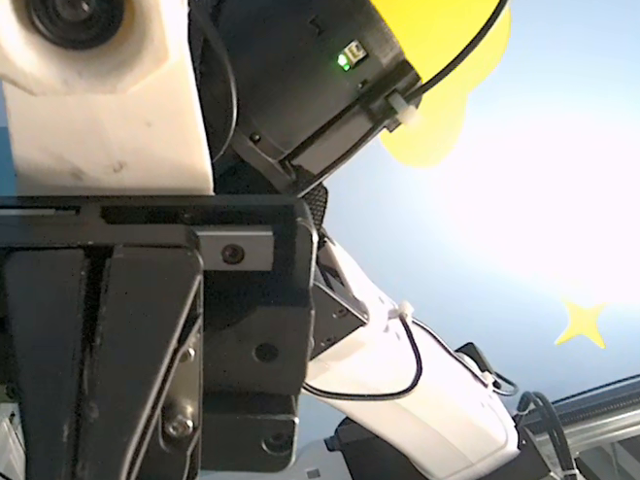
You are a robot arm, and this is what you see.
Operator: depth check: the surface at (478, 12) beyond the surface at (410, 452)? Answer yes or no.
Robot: yes
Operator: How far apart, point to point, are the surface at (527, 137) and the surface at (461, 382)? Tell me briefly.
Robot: The distance is about 40.9 cm.
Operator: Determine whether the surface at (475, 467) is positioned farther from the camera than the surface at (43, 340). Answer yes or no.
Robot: yes
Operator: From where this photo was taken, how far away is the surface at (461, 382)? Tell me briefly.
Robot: Approximately 38.4 cm.
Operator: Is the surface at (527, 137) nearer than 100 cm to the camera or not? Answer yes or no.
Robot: yes
